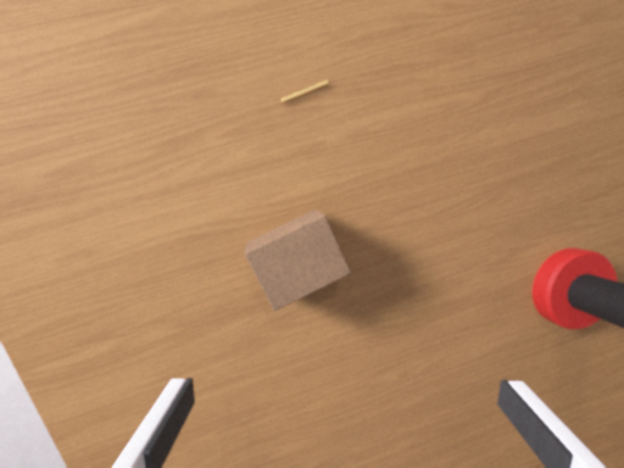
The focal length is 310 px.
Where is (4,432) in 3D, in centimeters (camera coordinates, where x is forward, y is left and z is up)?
(118.8, 116.8, -75.2)

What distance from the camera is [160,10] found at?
0.257 metres

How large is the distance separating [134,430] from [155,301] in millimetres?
134

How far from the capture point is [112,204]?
0.898 feet

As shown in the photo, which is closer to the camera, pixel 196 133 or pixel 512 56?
pixel 196 133

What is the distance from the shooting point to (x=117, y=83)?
261 millimetres

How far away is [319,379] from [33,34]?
39.4cm

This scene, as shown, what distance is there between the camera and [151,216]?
11.02 inches

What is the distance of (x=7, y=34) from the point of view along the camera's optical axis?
24.4 cm

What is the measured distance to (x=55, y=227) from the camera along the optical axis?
26.9cm

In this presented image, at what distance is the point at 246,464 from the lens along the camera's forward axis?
0.331 metres

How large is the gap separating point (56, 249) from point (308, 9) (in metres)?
0.304

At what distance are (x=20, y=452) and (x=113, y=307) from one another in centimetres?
153.2

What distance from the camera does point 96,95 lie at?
26.0cm

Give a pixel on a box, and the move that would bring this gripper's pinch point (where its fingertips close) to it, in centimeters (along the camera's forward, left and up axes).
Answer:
(296, 258), offset (15.0, 2.3, 3.1)

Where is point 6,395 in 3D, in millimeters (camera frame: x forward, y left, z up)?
(1169, 1141, -604)

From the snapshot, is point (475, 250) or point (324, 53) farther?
point (475, 250)
